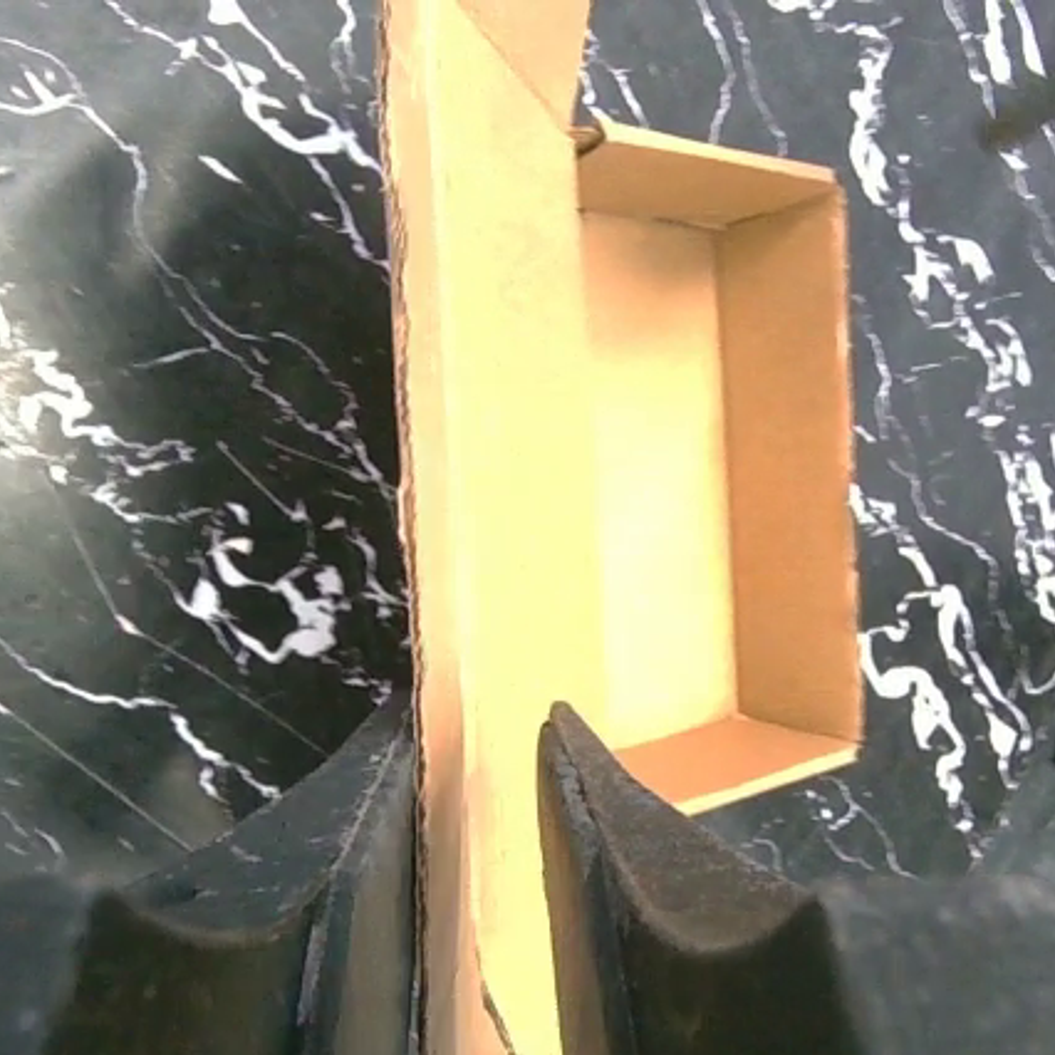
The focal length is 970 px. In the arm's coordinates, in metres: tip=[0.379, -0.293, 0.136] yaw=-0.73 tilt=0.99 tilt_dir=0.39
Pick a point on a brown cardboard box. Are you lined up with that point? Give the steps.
Brown cardboard box: pixel (622, 295)
Spot straight below the gripper: (230, 664)
Error right in the image ~ 0.122 m
Error up in the image ~ 0.111 m
Image right, in the arm's axes = (cos(yaw), sin(yaw)) = (cos(-0.73), sin(-0.73)) = (0.745, -0.667)
Image up, in the arm's axes = (-sin(yaw), cos(yaw)) = (0.667, 0.745)
Move = error right * image right + error up * image up = 0.122 * (0.745, -0.667) + 0.111 * (0.667, 0.745) = (0.165, 0.001) m
Target = tip + move = (0.379, -0.293) + (0.165, 0.001) = (0.544, -0.292) m
Distance to move = sqrt(0.165**2 + 0.001**2) = 0.165 m
Lined up (within 0.02 m)? 0.165 >= 0.02, so no
